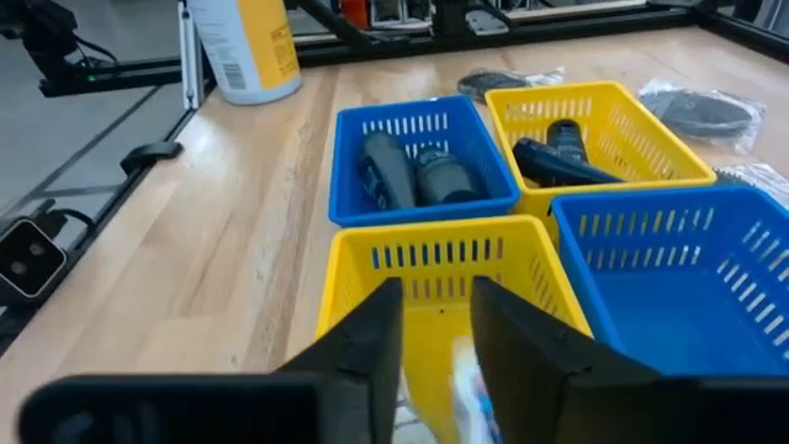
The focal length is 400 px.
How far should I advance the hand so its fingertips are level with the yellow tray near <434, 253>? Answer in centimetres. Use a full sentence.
The fingertips would draw even with the yellow tray near <434, 253> after a forward move of 10.9 centimetres.
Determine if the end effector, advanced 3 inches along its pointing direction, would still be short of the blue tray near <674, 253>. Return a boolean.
true
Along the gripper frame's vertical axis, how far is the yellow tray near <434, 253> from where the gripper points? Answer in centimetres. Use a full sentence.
The gripper's vertical error to the yellow tray near <434, 253>, expressed in its own frame, is 3.8 centimetres down.
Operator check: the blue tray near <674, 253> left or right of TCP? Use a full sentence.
To reach the blue tray near <674, 253>, the hand has to go right.
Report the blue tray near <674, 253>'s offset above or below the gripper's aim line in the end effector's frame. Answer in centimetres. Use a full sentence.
For the arm to point straight at the blue tray near <674, 253>, its up/down shift in the tool frame is 4.5 centimetres down.
